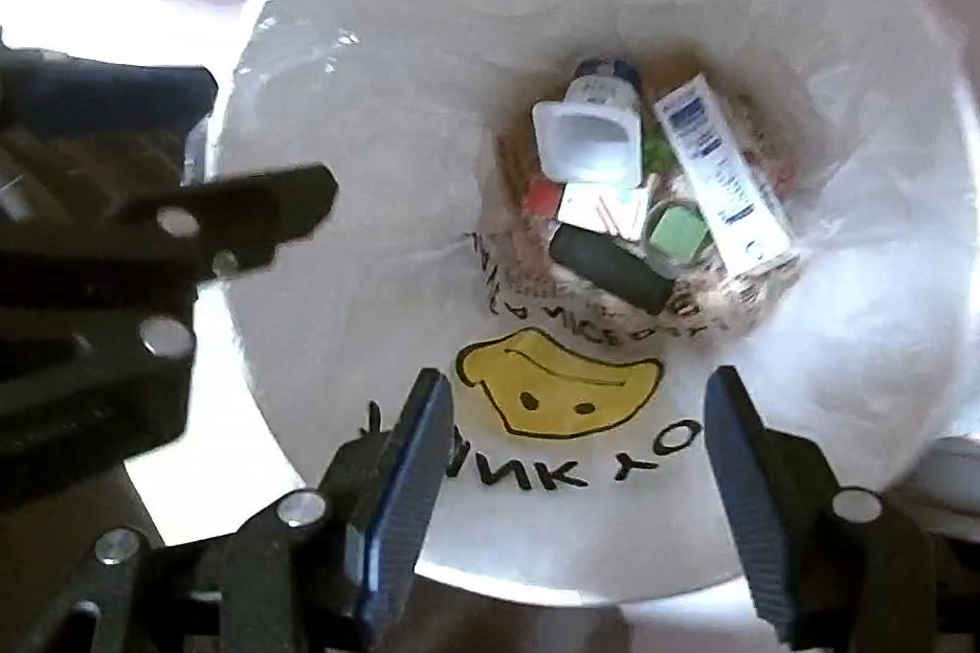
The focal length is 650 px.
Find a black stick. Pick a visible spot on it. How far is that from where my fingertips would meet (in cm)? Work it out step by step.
Where the fingertips would meet: pixel (580, 409), depth: about 12.9 cm
Black stick: pixel (609, 268), depth: about 41.5 cm
Ahead = object depth - fingertip depth = 41.5 - 12.9 = 28.6 cm
Right of the fingertips: about 2.1 cm
Down from the fingertips: about -1.3 cm
Total distance = sqrt(ahead^2 + right^2 + down^2) = sqrt(28.6^2 + 2.1^2 + (-1.3)^2) = 28.7 cm
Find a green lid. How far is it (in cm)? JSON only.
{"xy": [677, 237], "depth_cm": 40.1}
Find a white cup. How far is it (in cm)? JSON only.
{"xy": [588, 142], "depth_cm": 38.9}
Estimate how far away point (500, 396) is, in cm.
30.0
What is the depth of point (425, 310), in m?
0.30
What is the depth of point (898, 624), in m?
0.05
